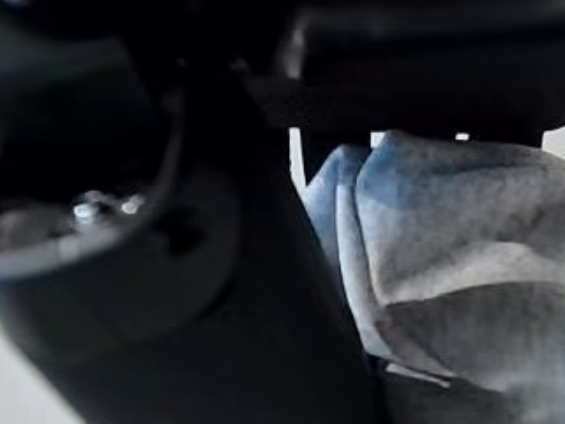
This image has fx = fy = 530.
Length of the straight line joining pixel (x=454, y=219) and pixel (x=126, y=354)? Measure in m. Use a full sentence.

A string stretched from pixel (x=454, y=219) to pixel (x=126, y=354) would measure 0.051 m.

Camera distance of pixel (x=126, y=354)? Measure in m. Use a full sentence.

From the viewpoint of this photo, pixel (x=126, y=354) is 0.062 m away.

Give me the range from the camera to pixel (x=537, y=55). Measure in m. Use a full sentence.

The distance between the lens and pixel (x=537, y=55) is 0.064 m.

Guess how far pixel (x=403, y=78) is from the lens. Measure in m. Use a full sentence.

Relative to the camera, pixel (x=403, y=78) sits at a depth of 0.068 m.

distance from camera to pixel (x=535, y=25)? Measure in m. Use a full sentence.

Seen from the camera, pixel (x=535, y=25) lies at a depth of 0.060 m.

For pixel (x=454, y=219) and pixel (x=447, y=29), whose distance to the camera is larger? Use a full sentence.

Of the two, pixel (x=454, y=219) and pixel (x=447, y=29), the farther is pixel (x=454, y=219).

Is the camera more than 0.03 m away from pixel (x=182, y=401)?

Yes.

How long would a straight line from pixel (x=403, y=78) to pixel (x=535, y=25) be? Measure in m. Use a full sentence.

From pixel (x=403, y=78) to pixel (x=535, y=25) it is 0.017 m.

